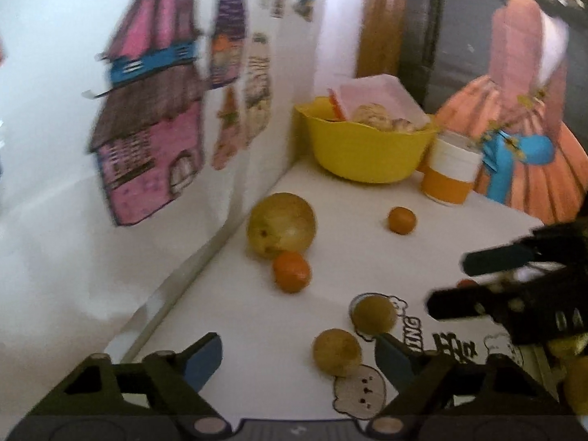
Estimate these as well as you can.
For the big yellow-green fruit at 281,225 to end up at the orange-and-white cup at 449,172, does it shift right or left? right
Thinking about the small orange at 291,271, would the yellow bowl at 362,152 need to go farther away from the camera or closer to the camera to end up in the same spot? closer
If the robot picked up the small orange at 291,271, which horizontal direction would it need to carry it to reach the orange-and-white cup at 449,172? right
So if the big yellow-green fruit at 281,225 were to go to where the yellow bowl at 362,152 is, what's that move in the camera's left/right, up/down and forward/back? Use millimetres. right: 94 mm / up: 113 mm / forward: 136 mm
to bring the orange-and-white cup at 449,172 to the small orange at 291,271, closer to camera or farther from camera? closer
To get to the yellow bowl at 362,152, what vertical direction in the photo does the small orange at 291,271 need to move in? up
So the gripper opens to 40 mm. Is the small orange at 291,271 narrow enough for it? yep
